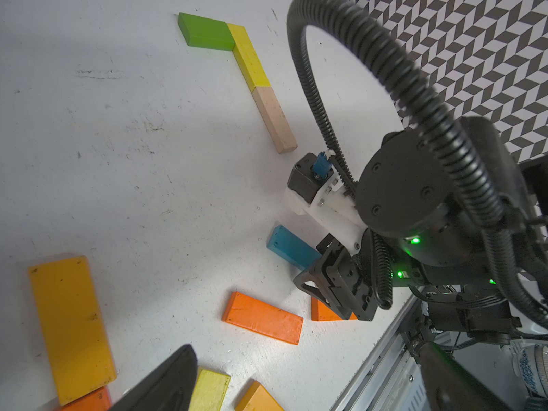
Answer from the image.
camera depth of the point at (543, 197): 116 mm
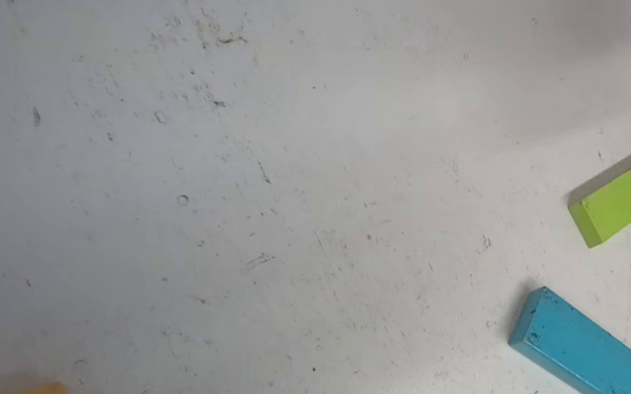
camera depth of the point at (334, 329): 224 mm
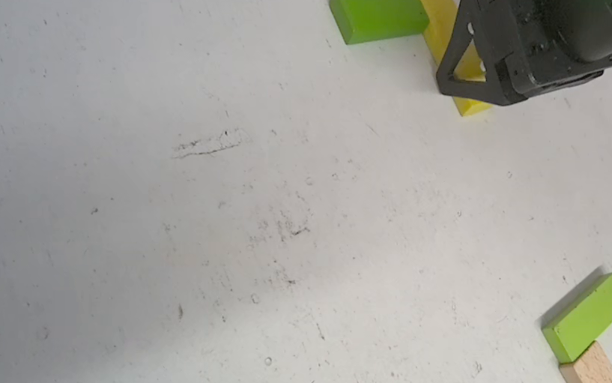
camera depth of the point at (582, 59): 246 mm
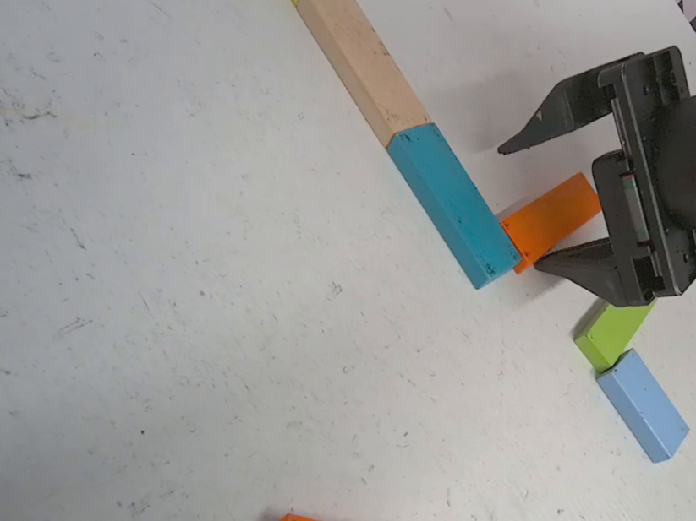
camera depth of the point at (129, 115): 284 mm
